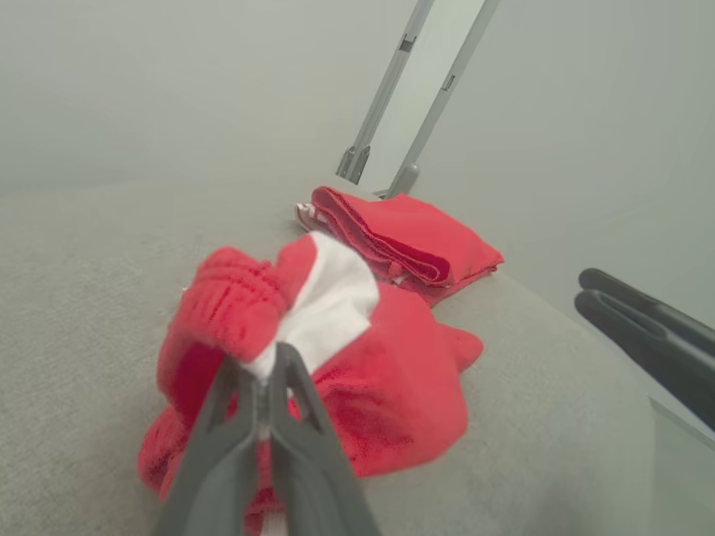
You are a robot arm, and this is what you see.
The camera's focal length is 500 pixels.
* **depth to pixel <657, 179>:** 40 in
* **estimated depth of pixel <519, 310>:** 21 in
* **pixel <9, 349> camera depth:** 8 in
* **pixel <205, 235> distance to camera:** 15 in
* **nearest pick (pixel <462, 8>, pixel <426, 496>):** Pixel <426, 496>
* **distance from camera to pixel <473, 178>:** 47 in
